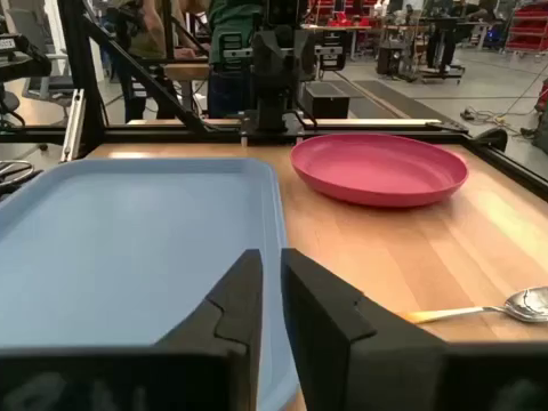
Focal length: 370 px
Query: whats the distance gripper tips -> the spoon
(Unit: m) Tell me briefly.
Result: 0.334 meters away.
